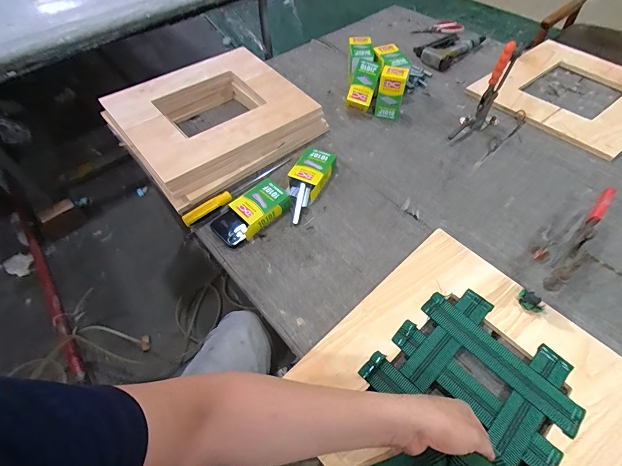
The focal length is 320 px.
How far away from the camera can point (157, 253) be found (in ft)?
4.344

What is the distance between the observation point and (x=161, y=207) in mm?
1347

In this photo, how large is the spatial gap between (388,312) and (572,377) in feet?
0.905

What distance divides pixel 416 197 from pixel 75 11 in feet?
3.826

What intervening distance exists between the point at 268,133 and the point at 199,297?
0.667m

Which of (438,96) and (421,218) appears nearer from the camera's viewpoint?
(421,218)

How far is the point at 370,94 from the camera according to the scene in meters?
0.856

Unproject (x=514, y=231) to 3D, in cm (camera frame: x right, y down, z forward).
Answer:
(41.7, -0.4, 65.6)

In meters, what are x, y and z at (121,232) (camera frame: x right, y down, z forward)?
(-0.796, -0.001, 1.345)

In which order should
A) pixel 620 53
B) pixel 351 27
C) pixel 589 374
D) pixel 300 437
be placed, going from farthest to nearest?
pixel 620 53 → pixel 351 27 → pixel 589 374 → pixel 300 437

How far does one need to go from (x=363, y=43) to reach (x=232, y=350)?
89.4 centimetres

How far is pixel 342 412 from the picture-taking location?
1.174 feet

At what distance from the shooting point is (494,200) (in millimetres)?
707

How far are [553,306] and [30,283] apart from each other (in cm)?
165.3

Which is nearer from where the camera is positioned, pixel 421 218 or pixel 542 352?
pixel 542 352

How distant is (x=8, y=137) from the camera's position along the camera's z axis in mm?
1069

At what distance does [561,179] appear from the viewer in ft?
2.400

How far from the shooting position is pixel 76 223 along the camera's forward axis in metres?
1.379

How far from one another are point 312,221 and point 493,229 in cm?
37.2

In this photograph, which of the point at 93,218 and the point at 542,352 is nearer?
the point at 542,352

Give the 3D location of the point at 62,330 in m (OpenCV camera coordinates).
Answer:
(-0.835, 0.327, 1.074)

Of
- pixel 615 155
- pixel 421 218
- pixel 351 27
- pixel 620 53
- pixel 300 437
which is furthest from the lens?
pixel 620 53

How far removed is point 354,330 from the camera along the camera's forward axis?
0.525m
